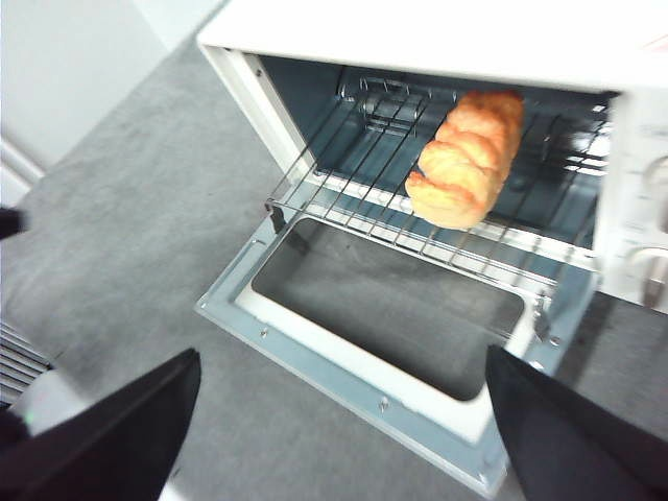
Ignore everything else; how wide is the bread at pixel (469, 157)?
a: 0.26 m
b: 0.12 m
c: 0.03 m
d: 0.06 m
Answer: d
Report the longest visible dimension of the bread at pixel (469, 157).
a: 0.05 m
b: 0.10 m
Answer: b
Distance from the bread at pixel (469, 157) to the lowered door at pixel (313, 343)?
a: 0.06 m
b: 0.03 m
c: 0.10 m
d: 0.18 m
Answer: d
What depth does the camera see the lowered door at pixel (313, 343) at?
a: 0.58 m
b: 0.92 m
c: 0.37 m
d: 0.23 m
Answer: c
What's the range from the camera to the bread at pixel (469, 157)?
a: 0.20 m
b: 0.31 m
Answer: b
